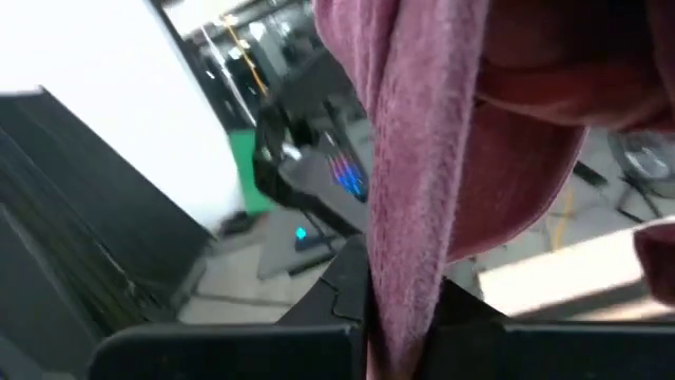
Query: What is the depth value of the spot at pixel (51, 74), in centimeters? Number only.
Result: 249.1
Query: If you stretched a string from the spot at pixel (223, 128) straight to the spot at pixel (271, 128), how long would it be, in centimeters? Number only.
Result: 322.7
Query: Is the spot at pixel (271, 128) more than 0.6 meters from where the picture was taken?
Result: No.
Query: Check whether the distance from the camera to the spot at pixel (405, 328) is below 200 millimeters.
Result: Yes.
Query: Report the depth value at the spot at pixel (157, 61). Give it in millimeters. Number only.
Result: 2952
